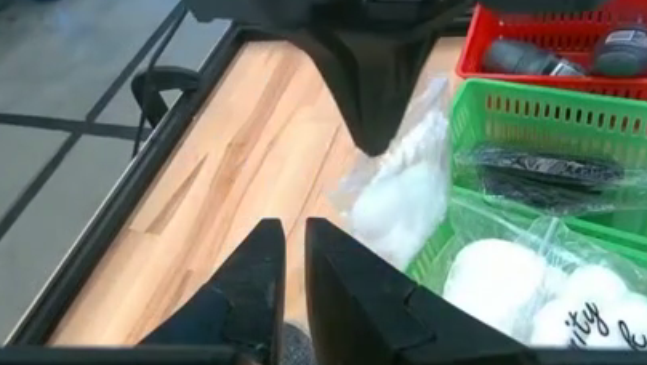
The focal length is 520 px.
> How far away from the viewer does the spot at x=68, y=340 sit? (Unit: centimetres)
42.0 cm.
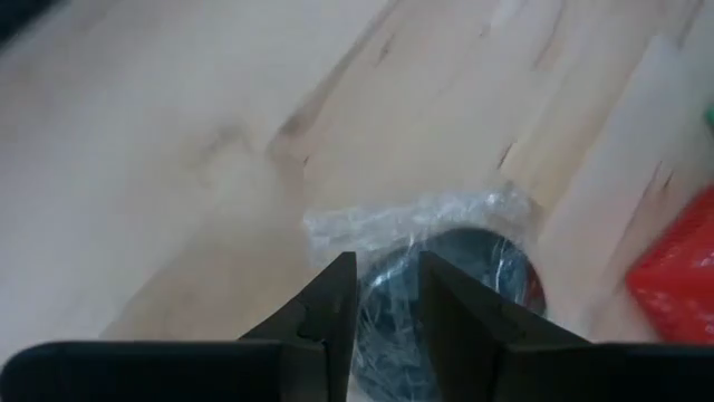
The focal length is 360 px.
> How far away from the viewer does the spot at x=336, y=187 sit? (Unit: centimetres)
16.0 cm.
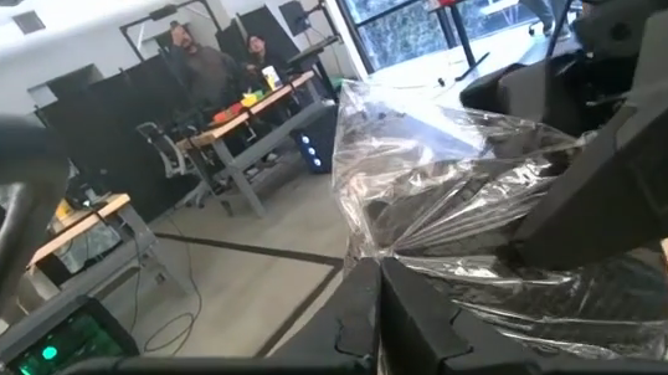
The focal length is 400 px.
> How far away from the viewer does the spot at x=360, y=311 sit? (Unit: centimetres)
7.2 cm.
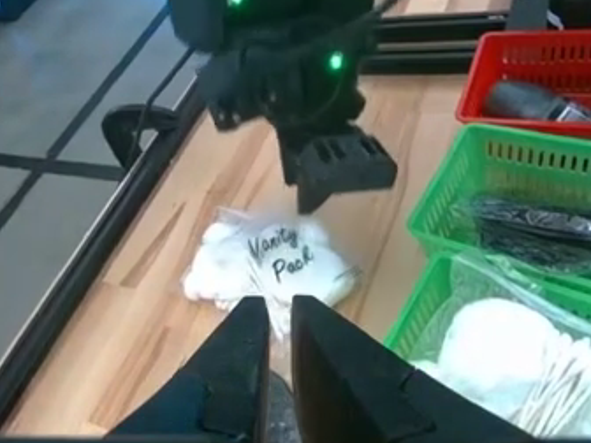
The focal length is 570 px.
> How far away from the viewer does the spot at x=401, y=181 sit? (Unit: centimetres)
49.6 cm.
